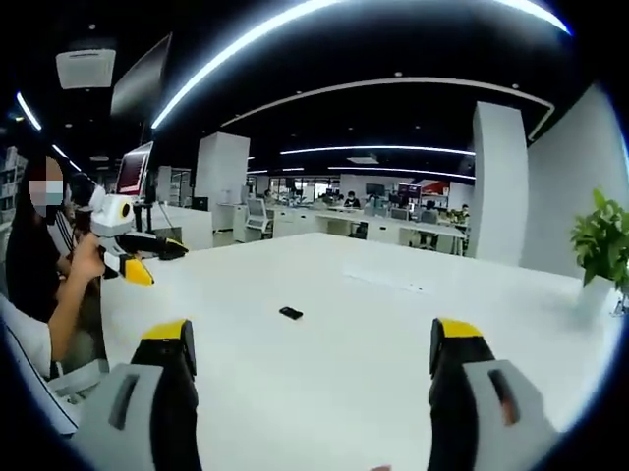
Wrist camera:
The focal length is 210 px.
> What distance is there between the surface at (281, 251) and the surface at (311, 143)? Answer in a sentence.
The distance of the surface at (281, 251) from the surface at (311, 143) is about 5.04 m.
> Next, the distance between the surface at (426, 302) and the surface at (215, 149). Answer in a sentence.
Measured point to point, the surface at (426, 302) and the surface at (215, 149) are 5.23 m apart.
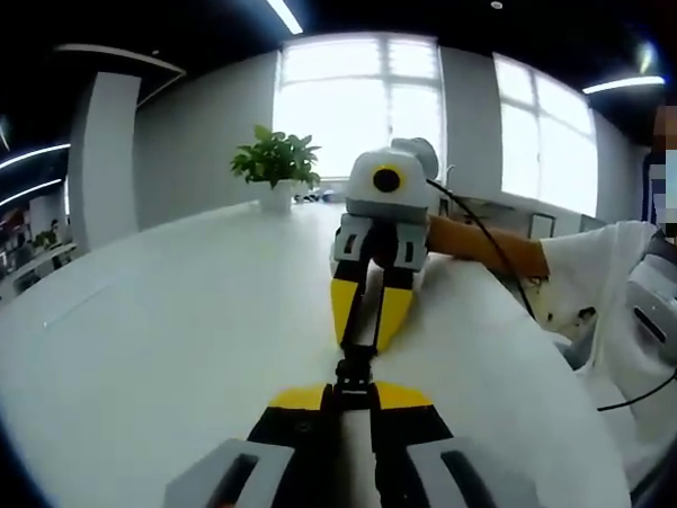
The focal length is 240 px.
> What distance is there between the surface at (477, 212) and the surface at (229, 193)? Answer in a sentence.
The distance of the surface at (477, 212) from the surface at (229, 193) is about 2.62 m.
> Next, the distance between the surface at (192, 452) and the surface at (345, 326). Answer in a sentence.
Measured point to point, the surface at (192, 452) and the surface at (345, 326) are 0.13 m apart.
